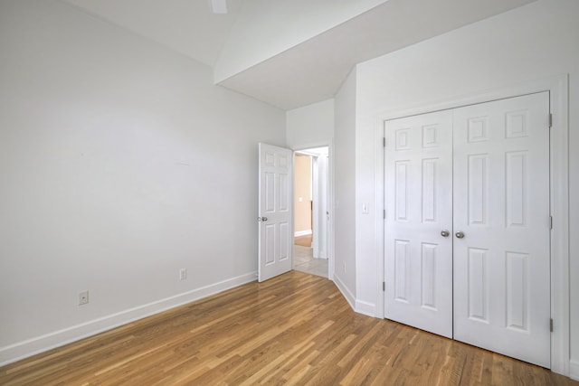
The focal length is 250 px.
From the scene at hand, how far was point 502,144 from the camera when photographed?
2082 mm

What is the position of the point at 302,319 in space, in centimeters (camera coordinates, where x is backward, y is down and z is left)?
(-271, 135, -14)

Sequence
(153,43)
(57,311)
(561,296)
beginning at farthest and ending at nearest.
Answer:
(153,43) → (57,311) → (561,296)

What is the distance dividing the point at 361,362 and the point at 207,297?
210 cm

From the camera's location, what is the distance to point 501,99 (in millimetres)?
2090

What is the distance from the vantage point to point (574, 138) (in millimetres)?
1808

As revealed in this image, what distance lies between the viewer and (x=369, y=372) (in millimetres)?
1883

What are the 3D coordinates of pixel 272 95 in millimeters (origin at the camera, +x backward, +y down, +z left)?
(-3873, -1486, 255)

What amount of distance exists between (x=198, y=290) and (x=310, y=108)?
3.22 meters

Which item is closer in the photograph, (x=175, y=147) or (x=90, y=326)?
(x=90, y=326)

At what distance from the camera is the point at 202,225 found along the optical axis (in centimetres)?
335

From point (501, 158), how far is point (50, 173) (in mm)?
3843

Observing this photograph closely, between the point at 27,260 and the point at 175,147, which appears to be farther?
the point at 175,147

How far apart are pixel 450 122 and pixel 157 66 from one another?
316 cm

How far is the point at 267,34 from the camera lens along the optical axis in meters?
2.81

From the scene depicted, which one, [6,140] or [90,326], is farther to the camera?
[90,326]

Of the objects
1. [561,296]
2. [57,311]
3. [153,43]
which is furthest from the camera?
[153,43]

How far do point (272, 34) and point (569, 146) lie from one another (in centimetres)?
274

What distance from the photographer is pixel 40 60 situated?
86.4 inches

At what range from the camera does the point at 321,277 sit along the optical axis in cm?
409

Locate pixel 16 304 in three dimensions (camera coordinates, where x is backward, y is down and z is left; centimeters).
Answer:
(-207, 91, 222)

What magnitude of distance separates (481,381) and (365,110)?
8.26ft

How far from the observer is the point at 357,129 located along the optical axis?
2.89 m
